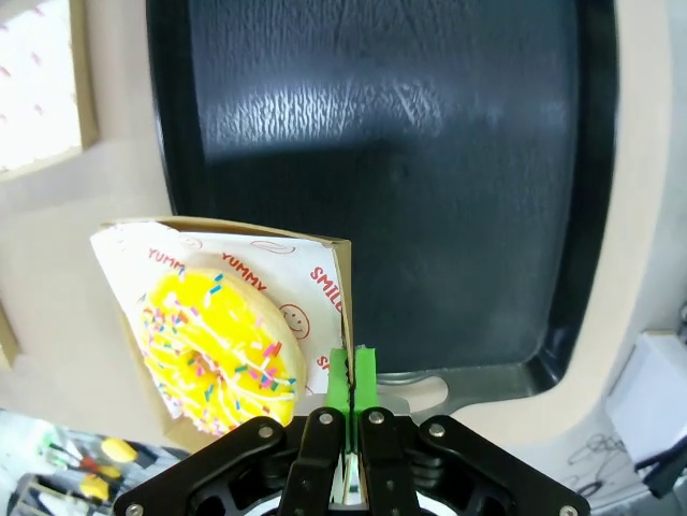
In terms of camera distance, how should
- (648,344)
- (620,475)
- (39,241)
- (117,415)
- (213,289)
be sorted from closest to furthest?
1. (213,289)
2. (39,241)
3. (117,415)
4. (648,344)
5. (620,475)

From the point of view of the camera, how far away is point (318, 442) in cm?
9.2

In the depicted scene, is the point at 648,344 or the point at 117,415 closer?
the point at 117,415

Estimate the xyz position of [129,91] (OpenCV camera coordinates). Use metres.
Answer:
(-0.148, -0.120, 0.219)

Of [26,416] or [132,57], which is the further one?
[26,416]

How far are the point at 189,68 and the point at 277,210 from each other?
11.1 cm

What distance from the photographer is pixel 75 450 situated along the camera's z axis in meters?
0.630

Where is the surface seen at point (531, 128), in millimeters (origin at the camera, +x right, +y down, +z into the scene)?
(121, -89, 221)

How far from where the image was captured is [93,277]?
286 mm

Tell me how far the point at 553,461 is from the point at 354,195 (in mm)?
2265

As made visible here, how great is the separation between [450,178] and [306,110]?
100 millimetres

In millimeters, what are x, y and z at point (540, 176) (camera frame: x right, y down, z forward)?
(132, -61, 235)

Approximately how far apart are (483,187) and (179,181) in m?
0.196

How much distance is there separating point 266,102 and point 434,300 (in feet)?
0.584

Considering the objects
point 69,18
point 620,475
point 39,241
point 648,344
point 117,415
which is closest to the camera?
point 69,18

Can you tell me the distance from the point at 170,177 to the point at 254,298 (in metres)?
0.122

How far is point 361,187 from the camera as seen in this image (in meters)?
0.243

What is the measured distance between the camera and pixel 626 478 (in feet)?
6.487

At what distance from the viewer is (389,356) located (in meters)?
0.304

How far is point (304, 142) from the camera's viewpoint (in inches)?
9.10

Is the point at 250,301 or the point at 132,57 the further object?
the point at 132,57

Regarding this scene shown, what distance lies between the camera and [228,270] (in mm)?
147

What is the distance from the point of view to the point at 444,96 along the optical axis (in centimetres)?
21.6
